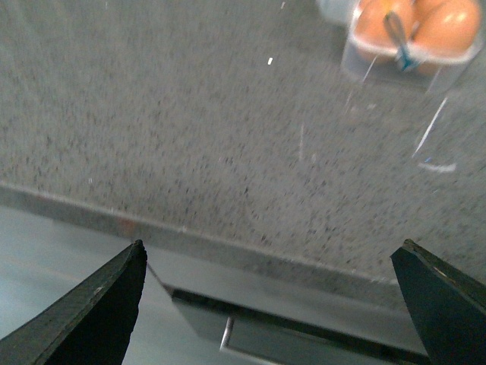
(1) Sideways adjustment for the box @ x=410, y=46?
Solution: 12.3 centimeters right or so.
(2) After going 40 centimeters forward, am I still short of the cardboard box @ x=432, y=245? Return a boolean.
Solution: This photo doesn't show any cardboard box.
